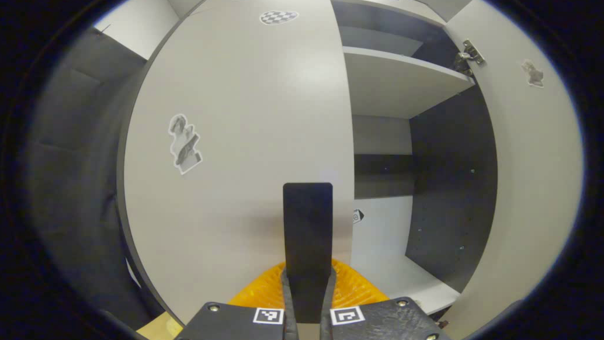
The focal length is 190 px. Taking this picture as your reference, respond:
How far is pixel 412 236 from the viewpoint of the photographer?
417mm

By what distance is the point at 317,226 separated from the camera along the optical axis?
0.115 meters

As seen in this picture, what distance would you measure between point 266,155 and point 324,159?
0.047 m

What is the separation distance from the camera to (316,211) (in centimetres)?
11.5

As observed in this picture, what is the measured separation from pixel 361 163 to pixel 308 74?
1.123ft

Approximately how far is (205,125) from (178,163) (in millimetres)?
49

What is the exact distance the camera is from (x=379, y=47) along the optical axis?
30.7 cm

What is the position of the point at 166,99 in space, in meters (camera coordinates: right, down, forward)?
(-0.150, -0.089, 0.152)

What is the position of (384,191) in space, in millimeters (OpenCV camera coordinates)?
(210, 62, 444)

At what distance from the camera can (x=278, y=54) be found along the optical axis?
15.0cm

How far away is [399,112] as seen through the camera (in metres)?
0.378

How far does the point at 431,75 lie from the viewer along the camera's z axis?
0.623 ft

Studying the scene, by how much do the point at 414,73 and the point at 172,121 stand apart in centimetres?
31.4

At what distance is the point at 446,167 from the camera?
0.985 feet

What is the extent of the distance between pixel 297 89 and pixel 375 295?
0.598 ft

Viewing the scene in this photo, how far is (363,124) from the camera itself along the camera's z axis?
44.9 cm

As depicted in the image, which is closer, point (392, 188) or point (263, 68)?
point (263, 68)

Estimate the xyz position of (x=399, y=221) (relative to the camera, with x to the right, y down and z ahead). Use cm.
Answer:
(26.4, 15.9, 43.8)

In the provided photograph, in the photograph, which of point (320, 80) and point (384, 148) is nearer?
point (320, 80)

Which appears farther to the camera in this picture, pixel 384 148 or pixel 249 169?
pixel 384 148

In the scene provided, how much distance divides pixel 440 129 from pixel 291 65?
0.340 metres
